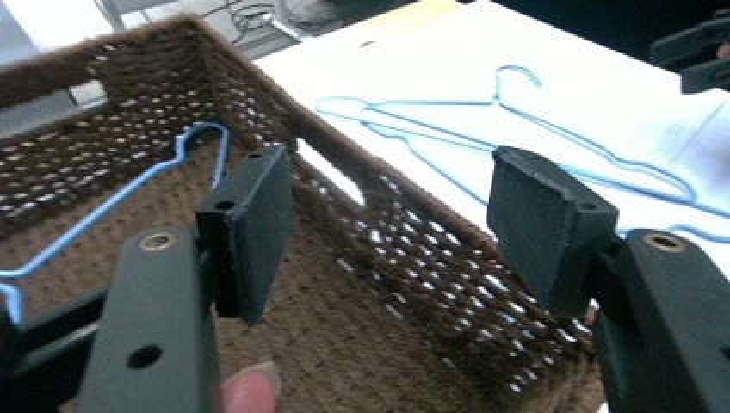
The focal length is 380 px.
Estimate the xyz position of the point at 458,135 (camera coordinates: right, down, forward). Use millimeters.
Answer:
(103, -79, 412)

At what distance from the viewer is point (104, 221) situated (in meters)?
0.31

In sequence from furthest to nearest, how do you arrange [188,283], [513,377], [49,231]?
[49,231], [513,377], [188,283]

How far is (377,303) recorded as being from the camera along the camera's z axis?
0.28 meters

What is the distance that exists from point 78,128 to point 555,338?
0.37 metres

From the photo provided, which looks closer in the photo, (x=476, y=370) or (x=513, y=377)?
(x=513, y=377)

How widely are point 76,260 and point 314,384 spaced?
21.1 cm

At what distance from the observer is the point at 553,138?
41.5 centimetres

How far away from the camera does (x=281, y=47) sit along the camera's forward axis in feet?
5.99

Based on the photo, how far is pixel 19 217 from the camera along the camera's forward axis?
0.31 metres

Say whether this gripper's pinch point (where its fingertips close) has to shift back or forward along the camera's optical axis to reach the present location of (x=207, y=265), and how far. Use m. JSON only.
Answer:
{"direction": "back", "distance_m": 0.030}

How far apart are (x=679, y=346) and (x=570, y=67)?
564mm

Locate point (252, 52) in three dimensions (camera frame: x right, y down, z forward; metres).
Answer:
(-0.542, -0.742, 1.789)

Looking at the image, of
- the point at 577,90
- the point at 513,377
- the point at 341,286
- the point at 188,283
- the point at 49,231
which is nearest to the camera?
the point at 188,283

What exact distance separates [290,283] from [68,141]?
220 mm

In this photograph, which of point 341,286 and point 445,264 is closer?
point 445,264

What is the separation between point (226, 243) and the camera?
7.8cm

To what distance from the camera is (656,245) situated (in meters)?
0.07

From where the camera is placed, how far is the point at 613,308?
75 millimetres

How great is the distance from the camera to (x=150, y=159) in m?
0.36

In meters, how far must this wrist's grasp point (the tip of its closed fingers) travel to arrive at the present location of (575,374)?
0.12

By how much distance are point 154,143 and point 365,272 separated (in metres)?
0.24

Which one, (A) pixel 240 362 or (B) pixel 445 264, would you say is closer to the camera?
(B) pixel 445 264

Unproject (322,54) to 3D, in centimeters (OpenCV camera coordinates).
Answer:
(-6.3, -22.6, 55.3)

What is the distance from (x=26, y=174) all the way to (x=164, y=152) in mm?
104

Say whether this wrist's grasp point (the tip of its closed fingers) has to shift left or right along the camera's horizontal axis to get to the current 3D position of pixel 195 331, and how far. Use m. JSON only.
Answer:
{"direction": "left", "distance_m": 0.030}

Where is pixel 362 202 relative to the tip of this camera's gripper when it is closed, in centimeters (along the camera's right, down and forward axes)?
(-0.6, 0.2, 13.3)
